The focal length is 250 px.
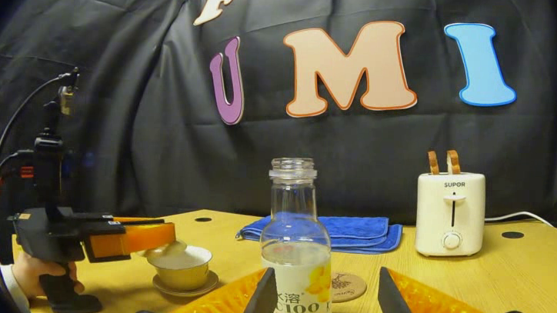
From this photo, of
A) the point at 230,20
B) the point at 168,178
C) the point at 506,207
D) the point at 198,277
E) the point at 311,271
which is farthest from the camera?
the point at 168,178

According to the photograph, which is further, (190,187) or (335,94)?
(190,187)

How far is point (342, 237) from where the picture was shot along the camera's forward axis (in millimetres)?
460

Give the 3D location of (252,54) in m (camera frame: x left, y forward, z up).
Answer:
(0.106, 0.796, 0.398)

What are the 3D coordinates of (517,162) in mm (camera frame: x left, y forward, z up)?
(-566, 386, -10)

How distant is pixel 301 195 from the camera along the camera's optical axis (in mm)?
185

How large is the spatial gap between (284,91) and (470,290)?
0.708 m

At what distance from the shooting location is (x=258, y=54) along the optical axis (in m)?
0.785

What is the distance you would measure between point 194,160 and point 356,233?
686 millimetres

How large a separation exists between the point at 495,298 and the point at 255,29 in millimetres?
1024

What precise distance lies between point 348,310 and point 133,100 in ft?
4.152

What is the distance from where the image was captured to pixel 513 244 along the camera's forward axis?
0.880 feet

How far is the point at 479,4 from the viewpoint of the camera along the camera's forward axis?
1.315 ft

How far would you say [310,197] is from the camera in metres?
0.188

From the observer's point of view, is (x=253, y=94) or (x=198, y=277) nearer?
(x=198, y=277)

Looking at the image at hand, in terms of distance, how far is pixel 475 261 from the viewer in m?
0.265

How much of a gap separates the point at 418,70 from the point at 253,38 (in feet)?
1.895

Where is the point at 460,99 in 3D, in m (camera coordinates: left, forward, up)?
(-0.431, 0.466, 0.167)

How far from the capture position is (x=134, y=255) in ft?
1.287

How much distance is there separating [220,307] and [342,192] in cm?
57.1

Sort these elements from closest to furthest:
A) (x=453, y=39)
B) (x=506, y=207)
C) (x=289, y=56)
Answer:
1. (x=506, y=207)
2. (x=453, y=39)
3. (x=289, y=56)

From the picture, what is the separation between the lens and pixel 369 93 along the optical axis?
0.587m
